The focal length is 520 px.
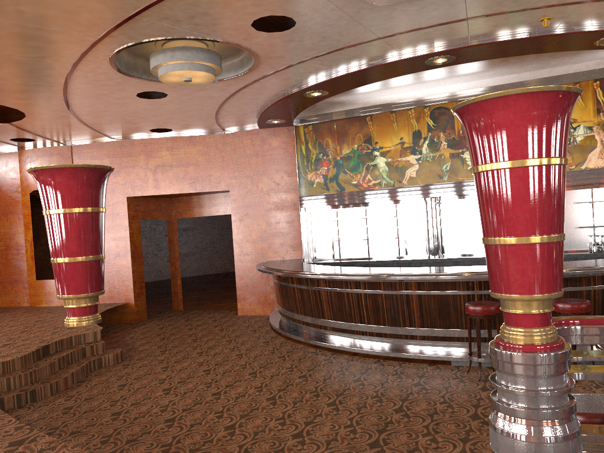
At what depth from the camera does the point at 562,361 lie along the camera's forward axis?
1563 millimetres

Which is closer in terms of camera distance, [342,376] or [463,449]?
[463,449]

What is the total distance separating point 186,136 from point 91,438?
22.3 ft

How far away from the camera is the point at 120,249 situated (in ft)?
33.4

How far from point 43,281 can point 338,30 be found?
8.16m

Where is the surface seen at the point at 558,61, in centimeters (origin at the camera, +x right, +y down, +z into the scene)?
(375, -252, 764)

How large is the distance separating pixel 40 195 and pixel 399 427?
318 centimetres

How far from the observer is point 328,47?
5.74 m

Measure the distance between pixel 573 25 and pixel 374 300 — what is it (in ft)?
12.2

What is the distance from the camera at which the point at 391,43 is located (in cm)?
577

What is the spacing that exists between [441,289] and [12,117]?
780 centimetres

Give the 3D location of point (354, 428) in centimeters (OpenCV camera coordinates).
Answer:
(43, 158, 425)

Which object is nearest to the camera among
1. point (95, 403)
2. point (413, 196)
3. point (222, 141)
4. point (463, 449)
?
point (463, 449)

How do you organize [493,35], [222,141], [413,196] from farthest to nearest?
[222,141] → [413,196] → [493,35]

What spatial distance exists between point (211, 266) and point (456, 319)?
1618 centimetres

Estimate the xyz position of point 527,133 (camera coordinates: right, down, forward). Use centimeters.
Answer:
(65, -29, 152)

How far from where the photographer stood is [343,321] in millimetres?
6825

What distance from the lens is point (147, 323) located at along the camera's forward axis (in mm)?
9993

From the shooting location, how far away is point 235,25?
4952 mm

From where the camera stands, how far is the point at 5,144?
1002 cm

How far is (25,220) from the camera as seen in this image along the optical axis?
1058cm

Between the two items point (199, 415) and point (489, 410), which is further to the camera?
point (199, 415)

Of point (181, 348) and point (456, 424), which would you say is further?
point (181, 348)
